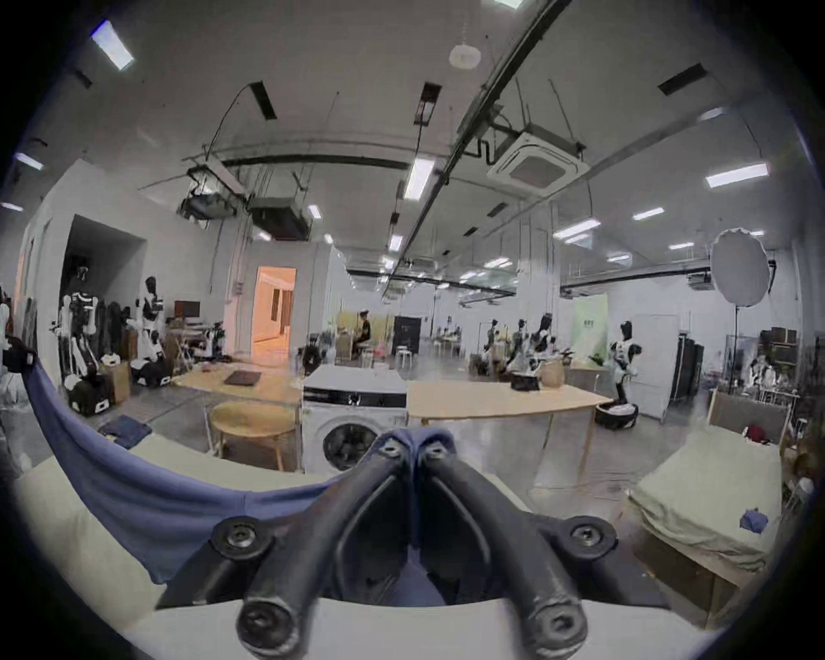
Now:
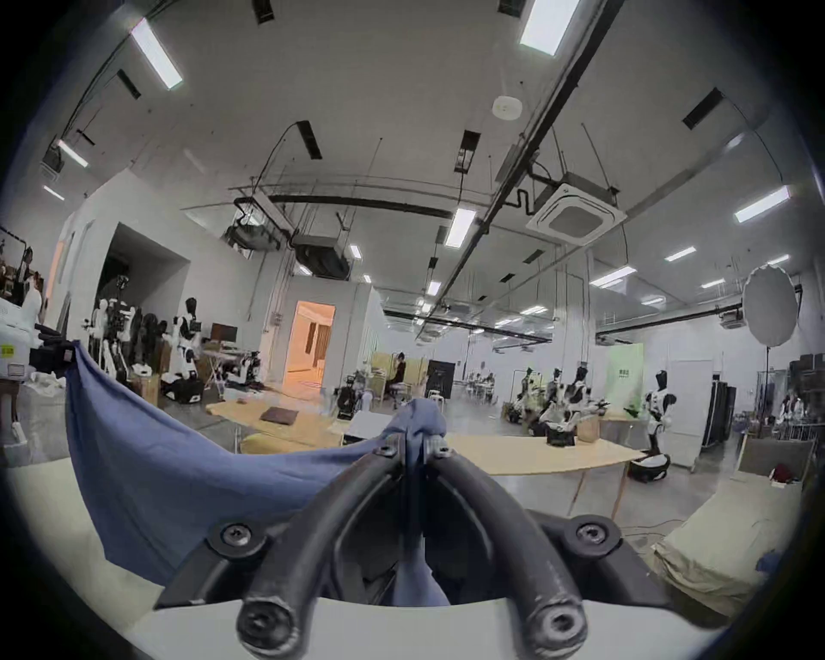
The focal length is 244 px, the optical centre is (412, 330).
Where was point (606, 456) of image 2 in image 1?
[572, 401]
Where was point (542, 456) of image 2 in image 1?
[509, 402]
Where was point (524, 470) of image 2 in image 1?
[490, 413]
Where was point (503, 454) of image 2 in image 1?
[469, 400]
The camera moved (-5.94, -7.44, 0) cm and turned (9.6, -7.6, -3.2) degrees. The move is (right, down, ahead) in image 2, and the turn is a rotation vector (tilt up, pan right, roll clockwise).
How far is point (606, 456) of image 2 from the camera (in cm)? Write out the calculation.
Same point in image 1: (572, 401)
Lens distortion: too large to triangulate
Depth ≈ 129.7 cm
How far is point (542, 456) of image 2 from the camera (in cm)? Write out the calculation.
Same point in image 1: (509, 402)
Lens distortion: too large to triangulate
Depth ≈ 141.5 cm
